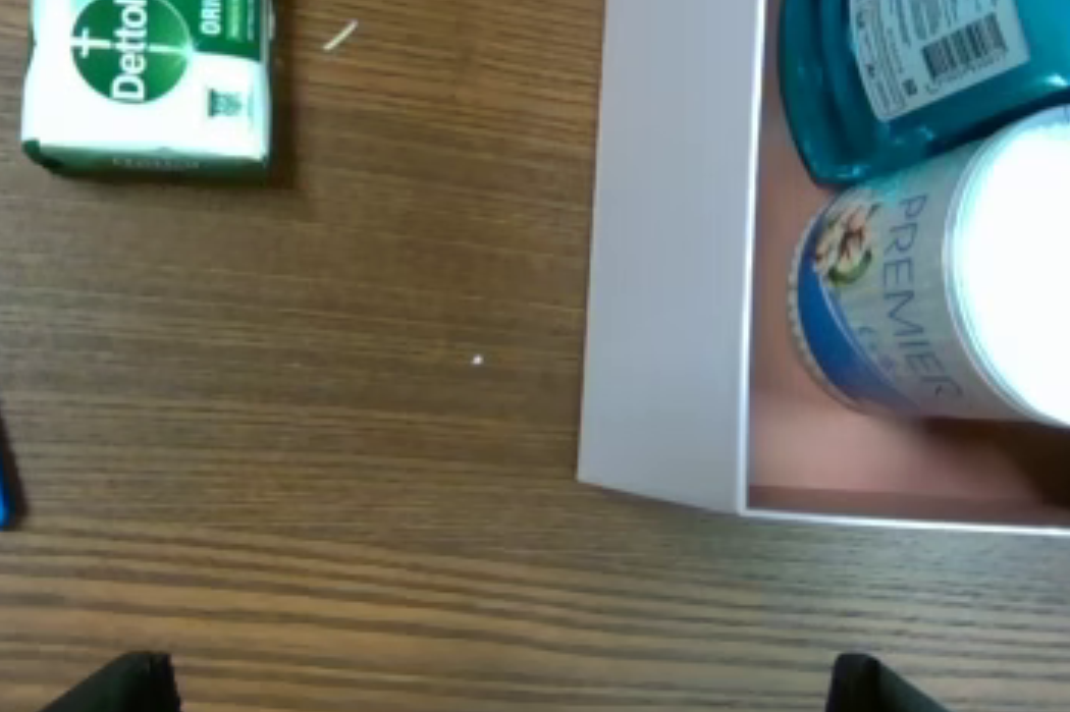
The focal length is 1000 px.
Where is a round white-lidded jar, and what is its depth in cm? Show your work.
Position in the image: (976, 304)
Opposite edges: (988, 138), (1006, 416)
Apparent size = √((1006 − 988)² + (416 − 138)²) = 279 px
Physical size ≈ 6.7 cm
Distance from the camera = focal length × physical size ÷ apparent size = 1000 × 6.7 ÷ 279 = 24.0 cm
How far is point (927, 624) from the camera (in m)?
0.32
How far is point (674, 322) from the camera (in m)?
0.23
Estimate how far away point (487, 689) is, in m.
0.28
